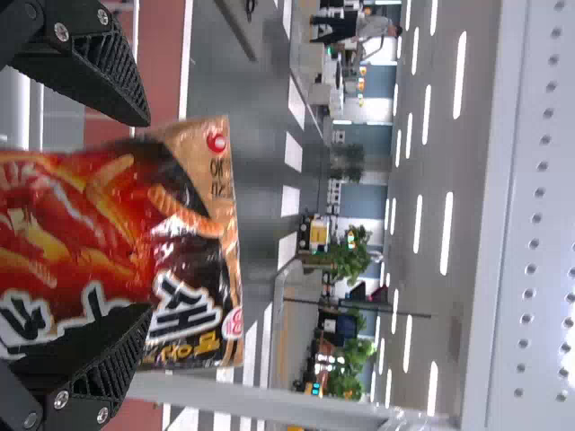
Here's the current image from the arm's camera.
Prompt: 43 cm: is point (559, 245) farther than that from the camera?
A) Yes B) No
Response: B

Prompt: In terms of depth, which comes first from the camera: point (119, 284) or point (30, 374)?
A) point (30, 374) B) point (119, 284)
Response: A

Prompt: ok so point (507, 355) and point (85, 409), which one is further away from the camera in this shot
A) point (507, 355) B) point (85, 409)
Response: A

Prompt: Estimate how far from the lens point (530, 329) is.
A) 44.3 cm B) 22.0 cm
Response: B

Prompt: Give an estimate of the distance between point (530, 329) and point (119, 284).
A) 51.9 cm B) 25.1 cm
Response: B

